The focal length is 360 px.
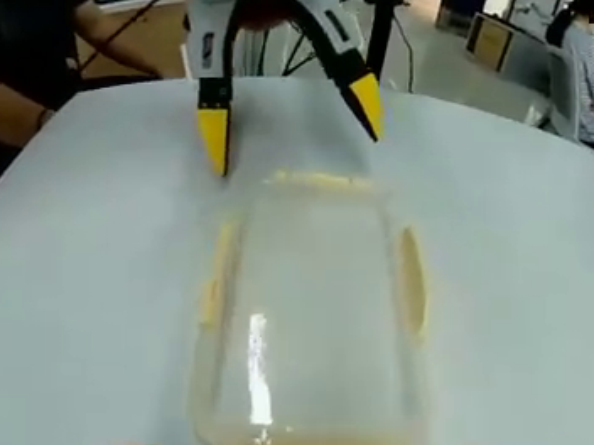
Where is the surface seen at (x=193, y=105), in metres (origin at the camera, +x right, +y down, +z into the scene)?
(-0.111, -0.130, 0.361)

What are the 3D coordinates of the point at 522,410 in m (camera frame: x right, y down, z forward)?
(0.125, 0.097, 0.145)

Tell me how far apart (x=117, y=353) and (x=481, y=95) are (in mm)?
3221

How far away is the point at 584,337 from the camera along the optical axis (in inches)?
7.17

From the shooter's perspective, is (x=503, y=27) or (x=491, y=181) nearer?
(x=491, y=181)

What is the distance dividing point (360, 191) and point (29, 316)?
0.24 metres

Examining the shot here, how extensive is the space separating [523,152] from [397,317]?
33.4 centimetres

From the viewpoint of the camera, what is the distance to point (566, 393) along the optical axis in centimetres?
15.1

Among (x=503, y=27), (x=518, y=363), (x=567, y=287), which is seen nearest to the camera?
(x=518, y=363)

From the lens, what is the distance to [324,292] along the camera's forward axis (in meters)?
0.19

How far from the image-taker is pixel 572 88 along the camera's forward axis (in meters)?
0.95

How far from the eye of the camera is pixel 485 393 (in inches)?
6.01

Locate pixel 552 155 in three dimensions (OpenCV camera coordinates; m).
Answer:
(0.349, -0.109, 0.394)

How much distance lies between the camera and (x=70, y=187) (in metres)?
0.25

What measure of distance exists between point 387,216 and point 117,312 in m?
0.18

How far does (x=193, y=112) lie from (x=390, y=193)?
217mm

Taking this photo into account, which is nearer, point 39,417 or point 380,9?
point 39,417

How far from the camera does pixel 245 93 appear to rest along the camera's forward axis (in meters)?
0.39

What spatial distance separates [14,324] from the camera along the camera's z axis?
15.7 cm

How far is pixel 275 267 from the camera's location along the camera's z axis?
20.3cm

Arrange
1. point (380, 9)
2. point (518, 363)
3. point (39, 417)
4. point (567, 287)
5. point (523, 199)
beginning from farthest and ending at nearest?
point (380, 9) > point (523, 199) > point (567, 287) > point (518, 363) > point (39, 417)

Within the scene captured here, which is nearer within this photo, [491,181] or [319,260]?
[319,260]

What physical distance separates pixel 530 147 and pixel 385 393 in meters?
0.41
